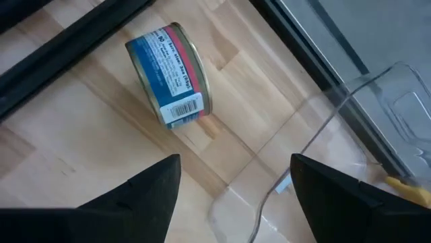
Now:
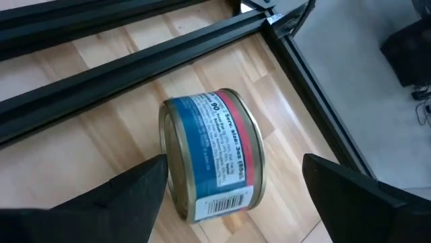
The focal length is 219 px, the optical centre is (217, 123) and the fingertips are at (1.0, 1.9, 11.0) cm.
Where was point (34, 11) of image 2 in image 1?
out of view
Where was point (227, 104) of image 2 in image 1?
[171, 35]
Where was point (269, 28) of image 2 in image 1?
out of view
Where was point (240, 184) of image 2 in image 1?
[189, 92]
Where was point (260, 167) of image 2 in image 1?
[203, 78]
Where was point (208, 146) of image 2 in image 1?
[158, 69]
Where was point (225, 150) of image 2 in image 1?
[172, 70]
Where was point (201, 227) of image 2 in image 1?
[185, 135]
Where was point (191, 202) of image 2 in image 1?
[157, 110]
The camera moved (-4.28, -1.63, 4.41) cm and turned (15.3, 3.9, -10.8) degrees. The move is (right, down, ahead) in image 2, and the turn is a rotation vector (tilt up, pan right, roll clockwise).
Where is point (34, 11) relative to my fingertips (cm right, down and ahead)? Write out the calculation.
In image 1: out of view, so can't triangulate
Depth ≈ 14.4 cm
Right of the camera ≈ -12.2 cm
Down from the camera ≈ -7.4 cm
Offset = (right, down, depth) - fingertips = (-12.2, -7.4, 14.4) - (1.0, 1.9, 11.0) = (-13.2, -9.3, 3.4) cm
Is that point where the fingertips would close? no
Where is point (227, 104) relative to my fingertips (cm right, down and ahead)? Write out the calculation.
In image 1: (171, 35)
Lens distortion: small
Corrected for the turn = (171, 35) rotated by (-15.3, -3.9, 10.8) degrees = (170, 89)
Parallax in x = 170 - 227 = -57 px
Pixels from centre = 170 - 217 = -47 px
Depth = (focal length × move right - pixels from centre × move ahead) / parallax = (219 × (-4.28) - (-47) × 4.41) / (-57) = (-937.32 - (-207.27)) / (-57) = -730.05 / (-57) = 12.8 cm
Right of the camera = (x - centre x) × depth / focal length = (227 - 217) × 12.8 / 219 = 0.6 cm
Down from the camera = (y - centre y) × depth / focal length = (104 - 123) × 12.8 / 219 = -1.1 cm
Offset = (right, down, depth) - fingertips = (0.6, -1.1, 12.8) - (1.0, 1.9, 11.0) = (-0.4, -3.0, 1.8) cm
Is that point where the fingertips would close? no
